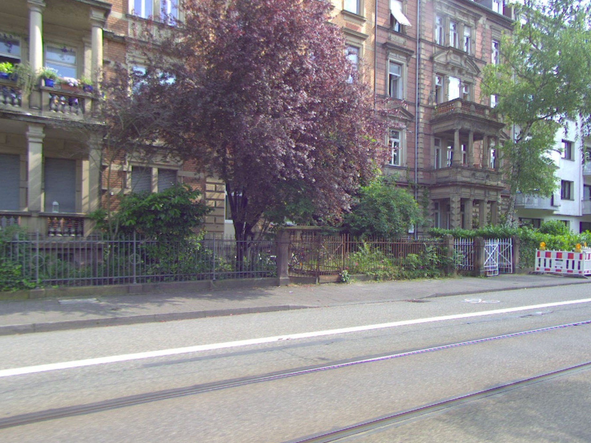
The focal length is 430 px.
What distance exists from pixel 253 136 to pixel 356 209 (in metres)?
10.1

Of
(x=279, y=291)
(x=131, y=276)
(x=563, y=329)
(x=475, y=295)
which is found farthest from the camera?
(x=475, y=295)

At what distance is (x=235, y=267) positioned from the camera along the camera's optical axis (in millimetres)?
13294

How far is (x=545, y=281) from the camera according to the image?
15746mm

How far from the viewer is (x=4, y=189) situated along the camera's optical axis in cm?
1356

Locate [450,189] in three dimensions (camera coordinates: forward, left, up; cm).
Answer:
(2382, -834, 167)

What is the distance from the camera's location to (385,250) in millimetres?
14996

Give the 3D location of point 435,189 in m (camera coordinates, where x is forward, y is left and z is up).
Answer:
(24.75, -7.80, 1.72)

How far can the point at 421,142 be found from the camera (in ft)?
82.0

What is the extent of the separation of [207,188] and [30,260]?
29.8 ft

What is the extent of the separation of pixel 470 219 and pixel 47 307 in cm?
2506

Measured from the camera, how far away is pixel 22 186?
13.7 meters

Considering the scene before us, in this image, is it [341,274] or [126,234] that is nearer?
[126,234]

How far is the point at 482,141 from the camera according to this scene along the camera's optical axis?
83.4 ft

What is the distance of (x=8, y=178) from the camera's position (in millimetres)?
13648

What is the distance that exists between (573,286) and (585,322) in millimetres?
6857

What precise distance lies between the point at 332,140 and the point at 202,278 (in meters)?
4.94

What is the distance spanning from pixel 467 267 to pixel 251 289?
35.5 ft

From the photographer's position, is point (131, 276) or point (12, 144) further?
point (12, 144)

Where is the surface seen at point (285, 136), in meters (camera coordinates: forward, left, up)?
(9.86, 0.26, 1.86)

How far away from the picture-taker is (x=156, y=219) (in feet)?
33.5

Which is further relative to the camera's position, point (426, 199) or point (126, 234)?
point (426, 199)

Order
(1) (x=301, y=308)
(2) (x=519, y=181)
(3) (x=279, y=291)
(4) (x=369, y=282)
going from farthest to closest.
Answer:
(2) (x=519, y=181), (4) (x=369, y=282), (3) (x=279, y=291), (1) (x=301, y=308)
